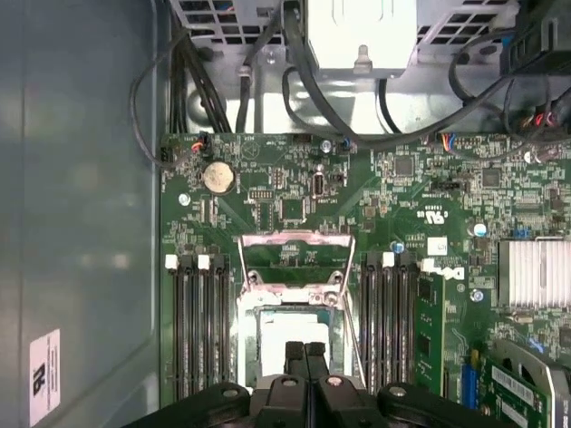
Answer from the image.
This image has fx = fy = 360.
> distance from camera to the point at [363, 194]?
24.0 cm
> In this photo, does the point at [467, 394] lie less than 12 cm from the point the shot was taken from? (yes/no)
no
> Estimate the camera's range to the point at [178, 292].
23.5 cm
